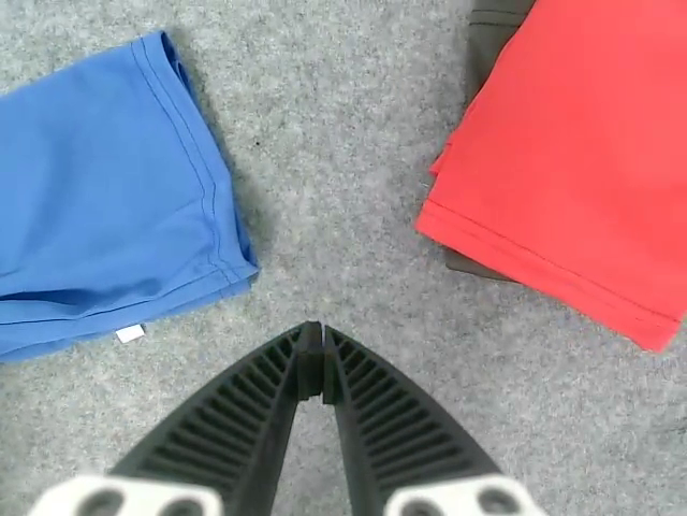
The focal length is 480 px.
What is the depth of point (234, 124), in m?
0.282
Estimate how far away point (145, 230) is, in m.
0.273
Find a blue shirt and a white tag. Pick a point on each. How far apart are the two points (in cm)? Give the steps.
Blue shirt: pixel (98, 194), depth ≈ 27.4 cm
White tag: pixel (130, 334), depth ≈ 28.2 cm
Offset across the image ≈ 8.2 cm
Depth offset = 28.2 - 27.4 = 0.8 cm
Distance = √(offset across the image² + depth offset²) = √(8.2² + 0.8²) = 8.2 cm
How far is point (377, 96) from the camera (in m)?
0.285
